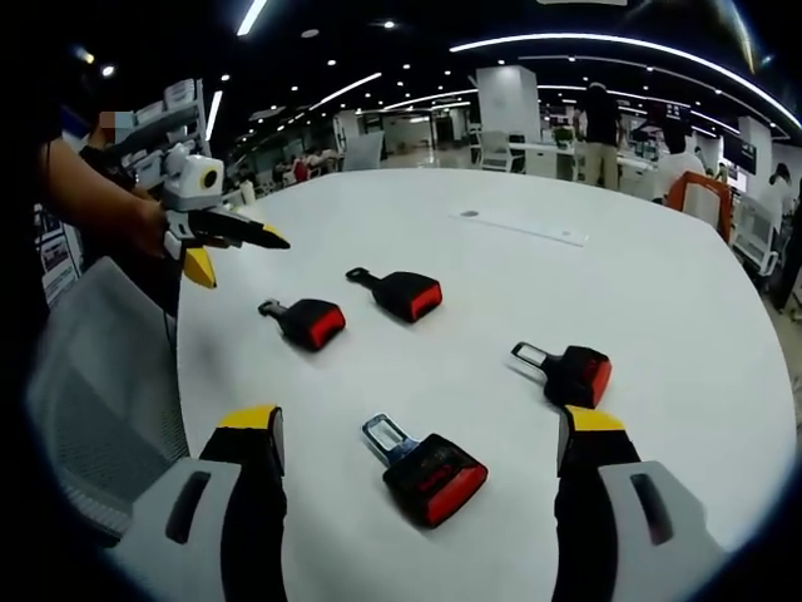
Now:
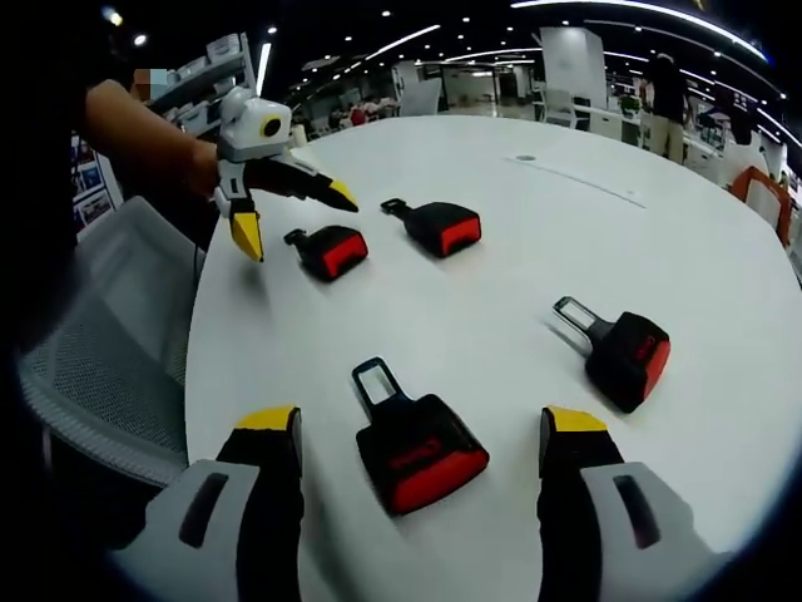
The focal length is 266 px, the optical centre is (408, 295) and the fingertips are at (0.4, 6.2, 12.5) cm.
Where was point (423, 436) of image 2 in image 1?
[435, 464]
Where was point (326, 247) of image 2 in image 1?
[308, 321]
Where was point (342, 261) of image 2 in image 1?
[325, 333]
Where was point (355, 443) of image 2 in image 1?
[382, 484]
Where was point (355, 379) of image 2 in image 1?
[366, 433]
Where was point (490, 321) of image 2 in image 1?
[462, 371]
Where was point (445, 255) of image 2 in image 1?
[414, 319]
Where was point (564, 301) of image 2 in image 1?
[519, 346]
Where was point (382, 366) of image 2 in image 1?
[386, 420]
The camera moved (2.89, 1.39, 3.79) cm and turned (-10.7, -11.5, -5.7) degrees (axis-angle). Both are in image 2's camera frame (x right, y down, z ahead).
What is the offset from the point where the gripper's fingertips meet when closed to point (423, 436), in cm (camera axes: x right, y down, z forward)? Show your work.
In image 1: (435, 464)
Lens distortion: large, but it mostly cancels out here
Corrected for the turn = (435, 464) rotated by (10.7, 11.5, 5.7) degrees = (472, 409)
Disparity in x = 472 − 423 = 49 px
Pixels from centre = 472 − 408 = 64 px
Depth = (focal length × move right − pixels from centre × move ahead) / disparity = (266 × 2.89 − 64 × 3.79) / 49 = (768.74 − 242.56) / 49 = 526.18 / 49 = 10.7 cm
Right of the camera ≈ 0.6 cm
Down from the camera ≈ 6.3 cm
From the fingertips = (right, down, depth) − fingertips = (0.6, 6.3, 10.7) − (0.4, 6.2, 12.5) = (0.2, 0.1, -1.8) cm
Between the fingers? yes
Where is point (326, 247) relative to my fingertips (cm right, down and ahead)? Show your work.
In image 1: (308, 321)
Lens distortion: small
Corrected for the turn = (308, 321) rotated by (10.7, 11.5, 5.7) degrees = (366, 264)
Disparity in x = 366 − 326 = 40 px
Pixels from centre = 366 − 408 = -42 px
Depth = (focal length × move right − pixels from centre × move ahead) / disparity = (266 × 2.89 − (-42) × 3.79) / 40 = (768.74 − (-159.18)) / 40 = 927.92 / 40 = 23.2 cm
Right of the camera ≈ -7.5 cm
Down from the camera ≈ -4.4 cm
From the fingertips = (right, down, depth) − fingertips = (-7.5, -4.4, 23.2) − (0.4, 6.2, 12.5) = (-7.9, -10.6, 10.7) cm
Between the fingers? no
